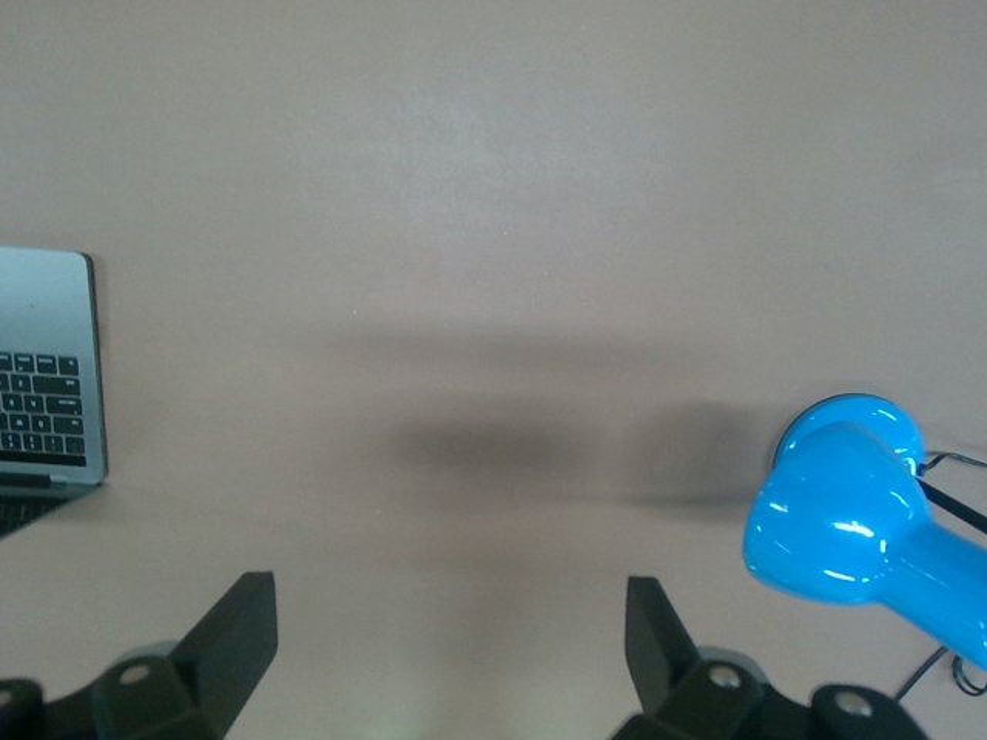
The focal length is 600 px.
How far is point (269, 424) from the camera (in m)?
0.55
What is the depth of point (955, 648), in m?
0.29
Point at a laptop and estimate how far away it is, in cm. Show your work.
Location: (53, 435)
Edge pixels: (53, 250), (53, 509)
Size in pixels = 509 - 250 = 259 px
True size ≈ 22.7 cm
Distance from the camera = focal length · true size / size in pixels = 600 · 22.7 / 259 = 52.6 cm
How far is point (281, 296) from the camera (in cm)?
52.4
